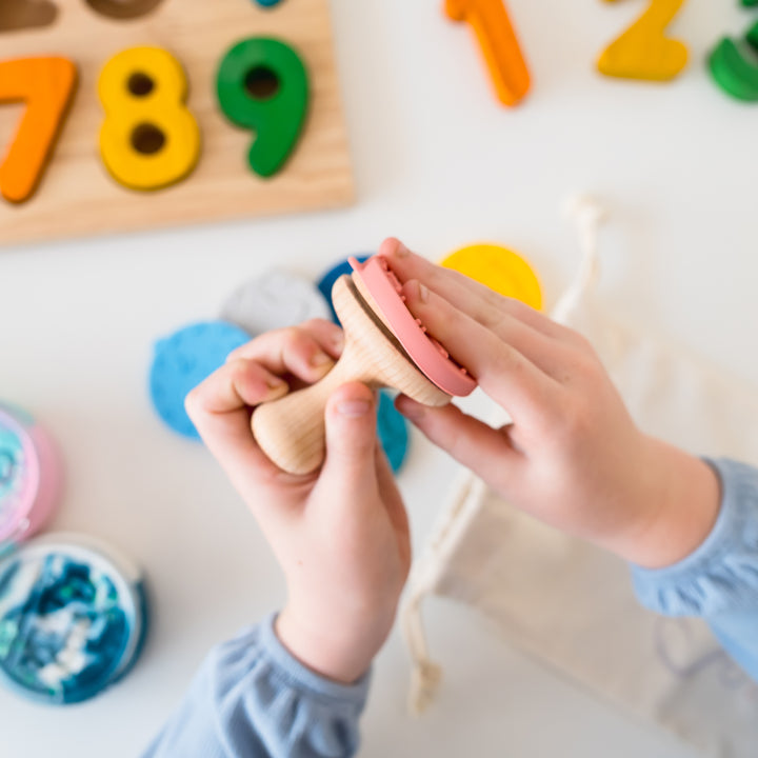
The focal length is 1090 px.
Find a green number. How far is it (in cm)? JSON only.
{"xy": [264, 98], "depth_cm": 57.6}
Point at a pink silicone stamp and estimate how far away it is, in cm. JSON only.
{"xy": [361, 361], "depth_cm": 39.0}
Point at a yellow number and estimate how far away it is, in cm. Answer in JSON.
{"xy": [146, 120], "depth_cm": 55.7}
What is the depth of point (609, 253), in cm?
56.8
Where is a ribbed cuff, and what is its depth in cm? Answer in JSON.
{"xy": [306, 674], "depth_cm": 45.8}
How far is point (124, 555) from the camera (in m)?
0.530
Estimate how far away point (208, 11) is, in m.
0.564
